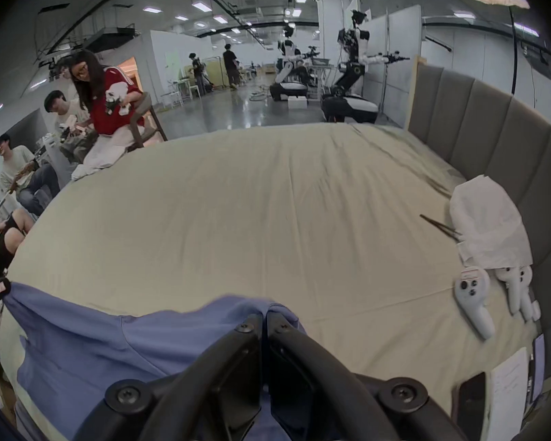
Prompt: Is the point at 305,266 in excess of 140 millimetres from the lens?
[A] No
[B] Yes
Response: B

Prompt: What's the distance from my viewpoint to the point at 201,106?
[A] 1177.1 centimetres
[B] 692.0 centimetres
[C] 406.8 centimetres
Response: C

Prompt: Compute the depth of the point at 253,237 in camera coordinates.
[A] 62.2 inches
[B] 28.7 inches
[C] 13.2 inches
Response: C

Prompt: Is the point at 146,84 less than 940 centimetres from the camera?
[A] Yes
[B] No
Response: A

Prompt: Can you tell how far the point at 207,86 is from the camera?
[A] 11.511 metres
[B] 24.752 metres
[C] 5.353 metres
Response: C

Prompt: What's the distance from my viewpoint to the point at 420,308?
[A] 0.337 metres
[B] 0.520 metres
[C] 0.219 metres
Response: C

